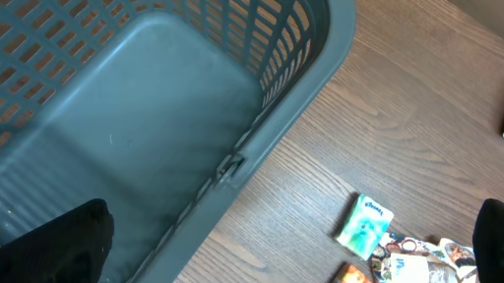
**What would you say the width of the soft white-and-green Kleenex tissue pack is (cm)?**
Somewhere near 5.2 centimetres.

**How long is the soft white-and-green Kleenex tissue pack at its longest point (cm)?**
That's around 7.4 centimetres.

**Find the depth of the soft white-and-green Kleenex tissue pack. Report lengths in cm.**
44.5 centimetres, roughly.

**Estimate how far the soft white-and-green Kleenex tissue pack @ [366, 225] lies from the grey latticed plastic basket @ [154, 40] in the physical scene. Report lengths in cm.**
Estimated: 40.2 centimetres.

